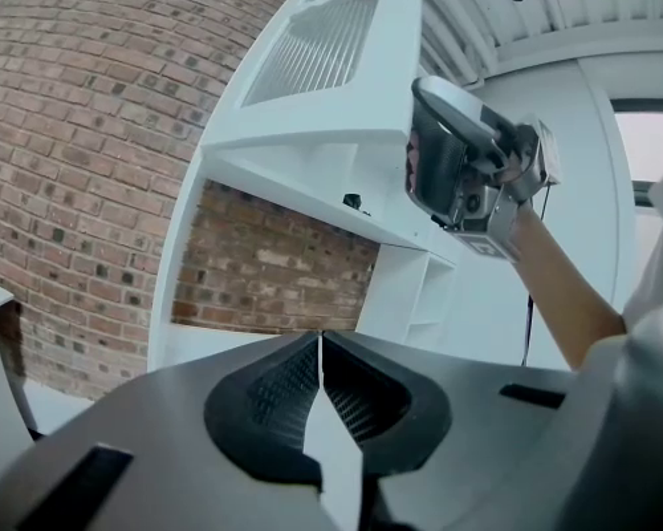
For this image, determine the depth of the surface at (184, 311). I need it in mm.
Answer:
Depth: 558 millimetres.
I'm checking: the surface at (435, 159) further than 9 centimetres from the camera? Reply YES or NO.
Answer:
YES
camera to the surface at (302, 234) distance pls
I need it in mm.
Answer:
Close to 728 millimetres.
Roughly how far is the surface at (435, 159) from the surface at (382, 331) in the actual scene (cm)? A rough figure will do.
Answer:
The distance is about 70 centimetres.
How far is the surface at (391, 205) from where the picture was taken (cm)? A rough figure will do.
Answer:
The surface at (391, 205) sits about 80 centimetres away.
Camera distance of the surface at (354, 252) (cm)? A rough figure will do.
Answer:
It's roughly 89 centimetres from the lens.
